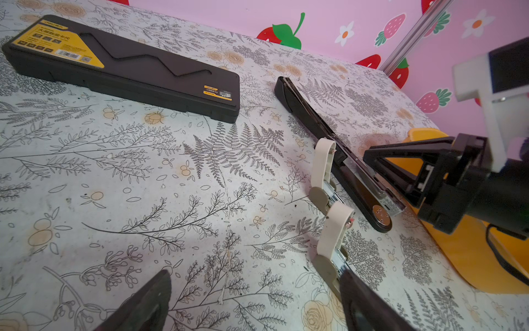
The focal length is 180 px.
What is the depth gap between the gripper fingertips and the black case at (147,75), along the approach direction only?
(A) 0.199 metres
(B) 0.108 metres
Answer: (A)
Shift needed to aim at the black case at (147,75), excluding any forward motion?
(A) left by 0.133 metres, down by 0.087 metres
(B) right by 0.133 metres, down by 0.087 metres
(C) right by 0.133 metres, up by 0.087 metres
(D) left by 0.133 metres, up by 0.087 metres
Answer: (D)
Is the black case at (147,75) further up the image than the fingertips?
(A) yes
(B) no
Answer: (A)
